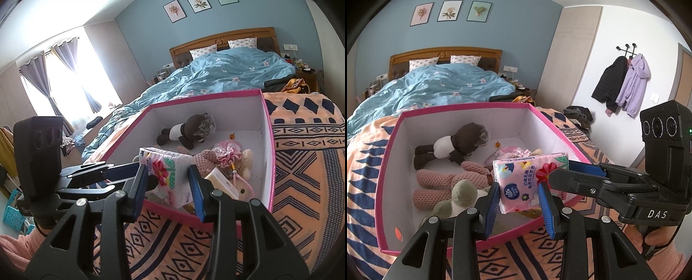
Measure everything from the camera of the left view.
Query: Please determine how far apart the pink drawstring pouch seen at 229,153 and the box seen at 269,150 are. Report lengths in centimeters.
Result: 6.7 centimeters
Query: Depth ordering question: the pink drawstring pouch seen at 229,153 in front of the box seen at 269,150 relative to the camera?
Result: No
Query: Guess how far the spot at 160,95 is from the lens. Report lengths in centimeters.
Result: 111.1 centimeters
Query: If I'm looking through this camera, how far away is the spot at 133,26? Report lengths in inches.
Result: 77.0 inches
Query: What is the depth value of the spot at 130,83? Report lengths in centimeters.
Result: 255.0 centimeters
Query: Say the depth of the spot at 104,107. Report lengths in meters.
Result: 2.360 meters
